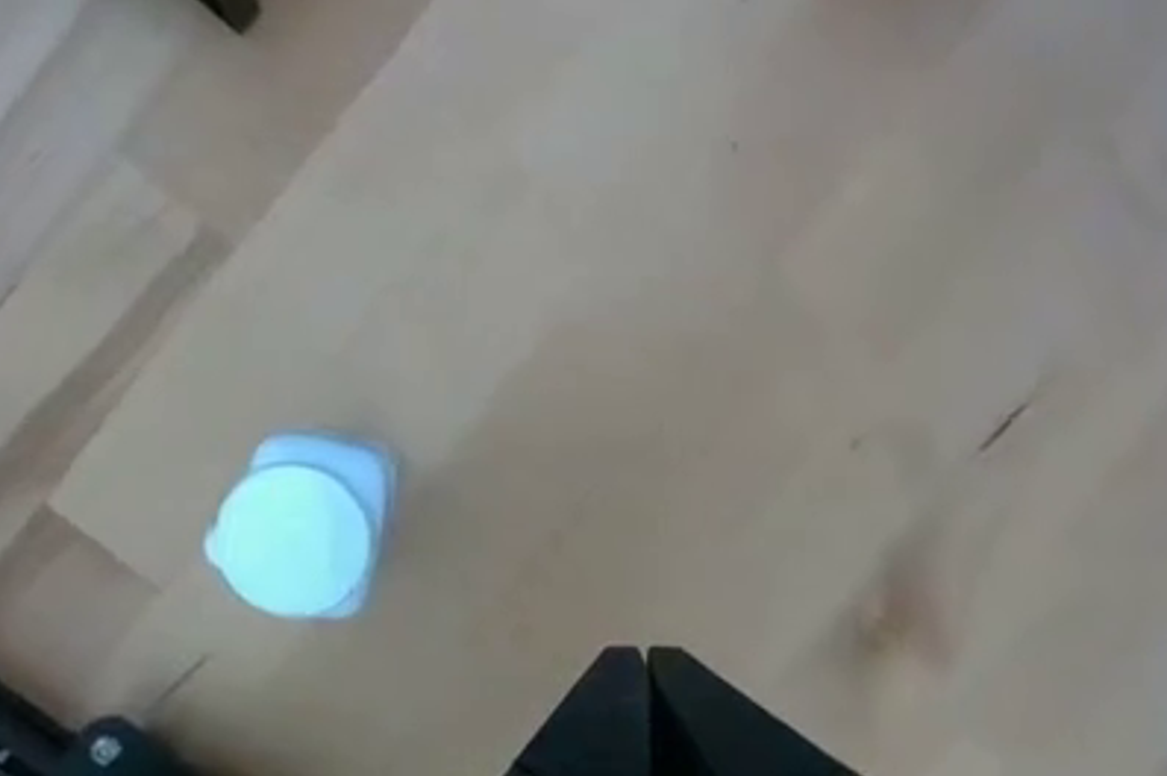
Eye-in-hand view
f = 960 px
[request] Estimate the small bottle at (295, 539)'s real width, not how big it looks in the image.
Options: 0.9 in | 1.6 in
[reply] 1.6 in
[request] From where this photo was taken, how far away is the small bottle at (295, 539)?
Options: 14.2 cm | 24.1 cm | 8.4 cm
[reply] 24.1 cm
